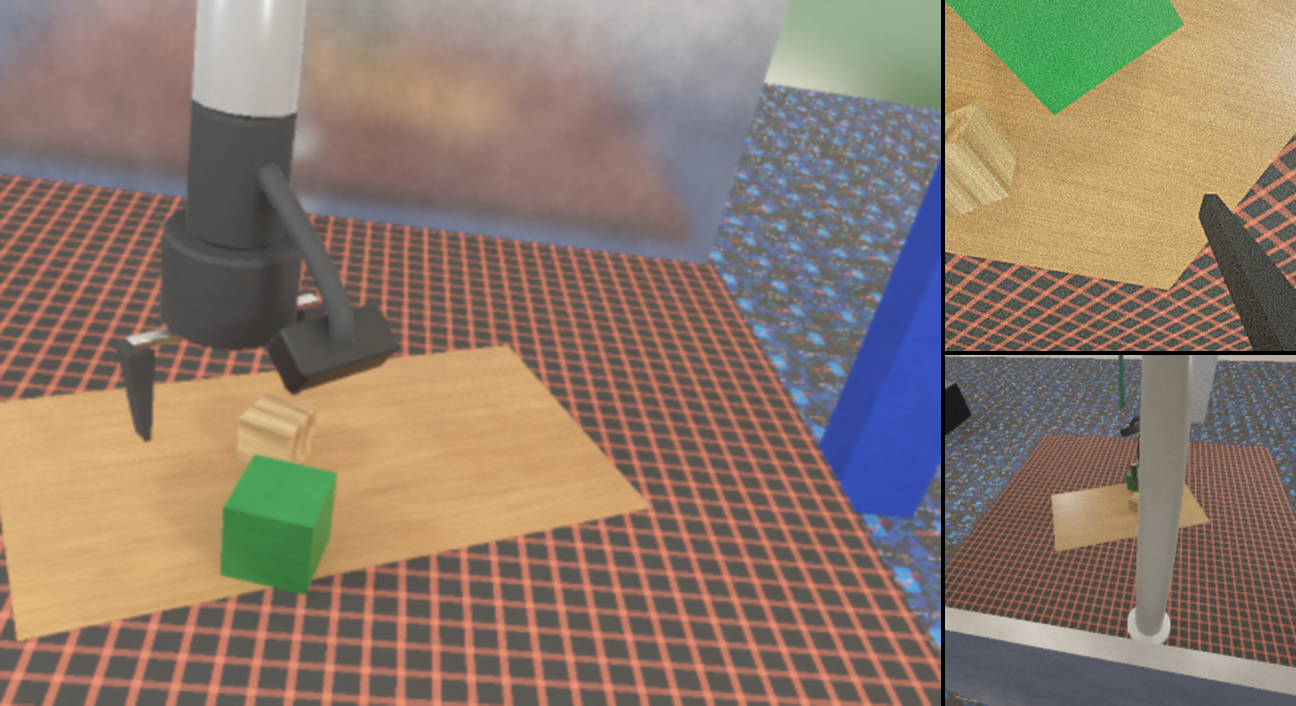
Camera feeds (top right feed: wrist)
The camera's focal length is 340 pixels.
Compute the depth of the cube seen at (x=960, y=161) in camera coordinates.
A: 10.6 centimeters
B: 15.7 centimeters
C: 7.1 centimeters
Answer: B
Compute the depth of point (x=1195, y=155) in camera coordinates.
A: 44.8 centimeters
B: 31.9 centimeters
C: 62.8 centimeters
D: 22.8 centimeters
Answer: D
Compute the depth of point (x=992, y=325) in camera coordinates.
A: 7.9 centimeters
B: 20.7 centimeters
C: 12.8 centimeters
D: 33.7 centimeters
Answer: D
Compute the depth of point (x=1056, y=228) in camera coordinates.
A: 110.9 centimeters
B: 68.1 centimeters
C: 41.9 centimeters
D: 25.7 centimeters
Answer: D
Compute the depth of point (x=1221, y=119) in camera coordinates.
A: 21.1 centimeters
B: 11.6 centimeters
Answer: A
